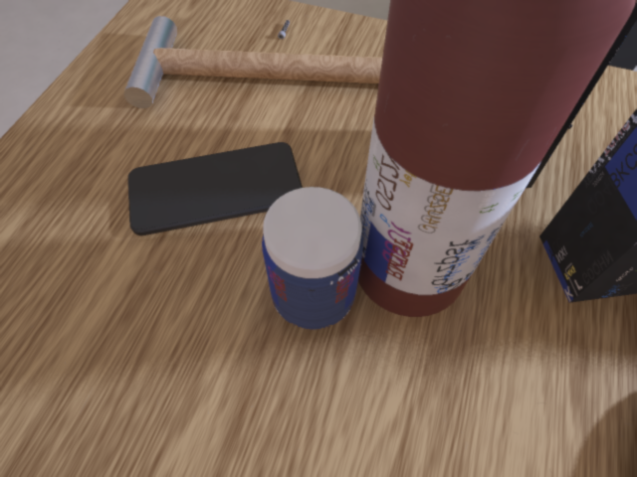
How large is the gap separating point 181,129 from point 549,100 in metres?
0.35

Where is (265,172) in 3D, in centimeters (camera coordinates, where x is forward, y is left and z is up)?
(41.5, 4.7, 5.8)

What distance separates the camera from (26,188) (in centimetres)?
41.6

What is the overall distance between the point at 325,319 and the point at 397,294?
53 millimetres

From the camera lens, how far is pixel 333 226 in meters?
0.28

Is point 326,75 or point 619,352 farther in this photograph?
point 326,75

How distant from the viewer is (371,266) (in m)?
0.33

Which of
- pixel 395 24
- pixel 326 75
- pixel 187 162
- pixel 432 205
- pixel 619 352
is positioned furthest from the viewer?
pixel 326 75

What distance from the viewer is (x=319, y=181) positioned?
1.380 feet

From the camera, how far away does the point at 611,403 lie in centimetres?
32.1

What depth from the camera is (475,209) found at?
0.23 meters

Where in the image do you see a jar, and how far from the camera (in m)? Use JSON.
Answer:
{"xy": [313, 255], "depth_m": 0.271}

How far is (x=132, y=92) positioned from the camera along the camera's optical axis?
451mm

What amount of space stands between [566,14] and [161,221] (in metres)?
0.32

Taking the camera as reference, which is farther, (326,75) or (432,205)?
(326,75)

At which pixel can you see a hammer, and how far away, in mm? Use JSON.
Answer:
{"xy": [234, 65], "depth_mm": 471}

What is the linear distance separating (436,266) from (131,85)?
1.100 ft

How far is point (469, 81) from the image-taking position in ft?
0.56

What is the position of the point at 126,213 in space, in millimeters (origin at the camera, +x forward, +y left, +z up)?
(402, 163, 22)
